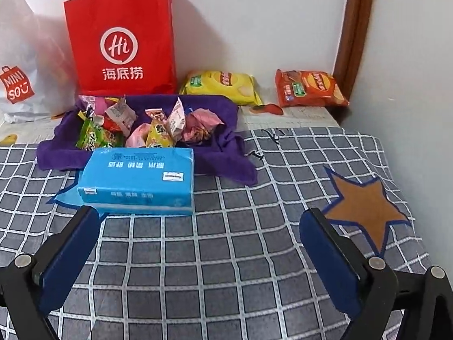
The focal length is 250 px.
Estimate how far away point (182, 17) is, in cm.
55.2
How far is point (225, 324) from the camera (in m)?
0.21
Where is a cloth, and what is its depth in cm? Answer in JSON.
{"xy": [218, 156], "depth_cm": 38.2}
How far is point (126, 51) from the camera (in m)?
0.49
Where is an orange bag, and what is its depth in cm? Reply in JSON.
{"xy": [297, 88], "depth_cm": 58.2}
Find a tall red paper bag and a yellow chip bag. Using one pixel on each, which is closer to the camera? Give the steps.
Tall red paper bag: pixel (121, 30), depth ≈ 46.1 cm
Yellow chip bag: pixel (236, 86), depth ≈ 57.8 cm
Compare the depths: 46.1 < 57.8
Closer to the camera: tall red paper bag
